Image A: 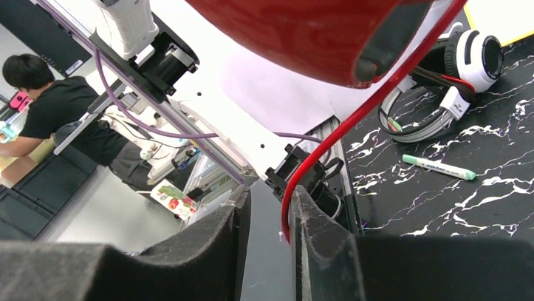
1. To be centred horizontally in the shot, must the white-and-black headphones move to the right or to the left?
left
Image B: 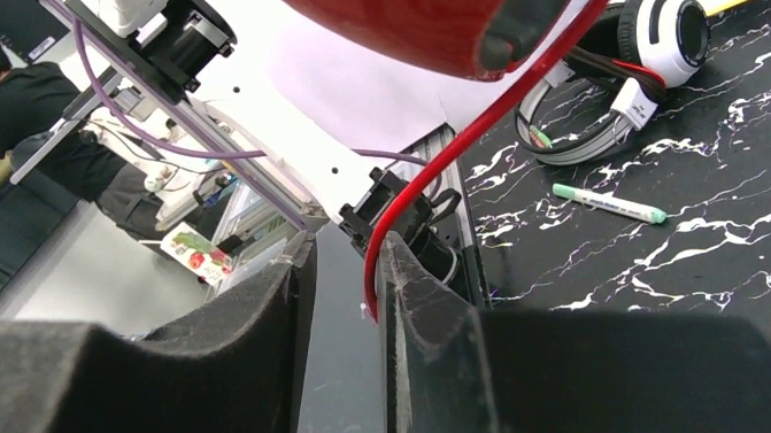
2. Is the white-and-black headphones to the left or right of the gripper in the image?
right
